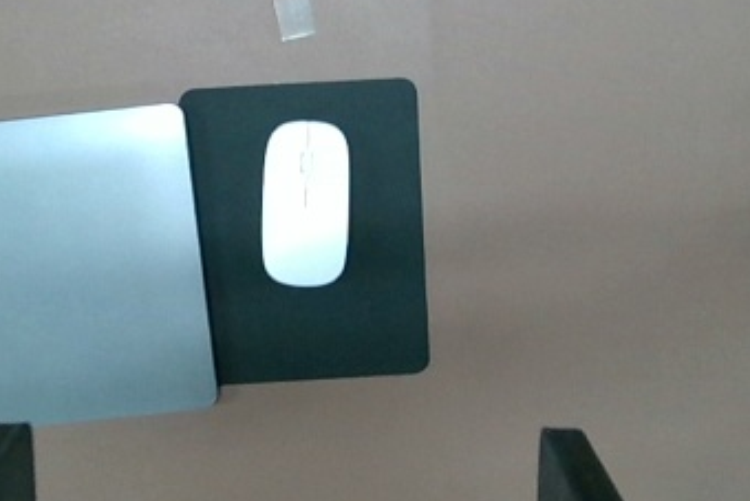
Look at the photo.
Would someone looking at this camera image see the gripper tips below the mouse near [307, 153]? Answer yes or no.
yes

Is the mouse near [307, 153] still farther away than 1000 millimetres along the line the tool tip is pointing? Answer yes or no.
no

